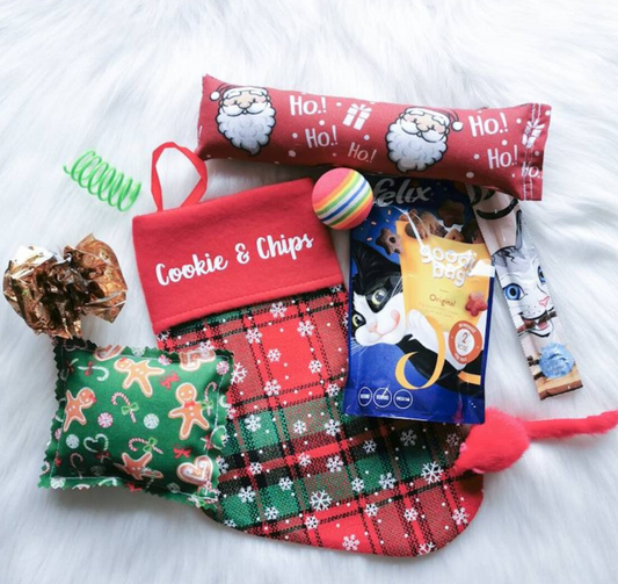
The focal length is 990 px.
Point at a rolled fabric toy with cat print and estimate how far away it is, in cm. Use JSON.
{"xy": [377, 135], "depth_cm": 60.5}
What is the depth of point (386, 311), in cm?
61.8
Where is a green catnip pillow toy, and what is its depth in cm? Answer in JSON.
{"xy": [139, 419], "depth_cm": 60.6}
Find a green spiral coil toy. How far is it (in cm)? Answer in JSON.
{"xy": [104, 181], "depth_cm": 63.9}
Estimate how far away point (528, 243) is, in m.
0.63
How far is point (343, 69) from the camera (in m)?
0.65
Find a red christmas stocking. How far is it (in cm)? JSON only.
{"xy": [293, 382], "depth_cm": 62.7}
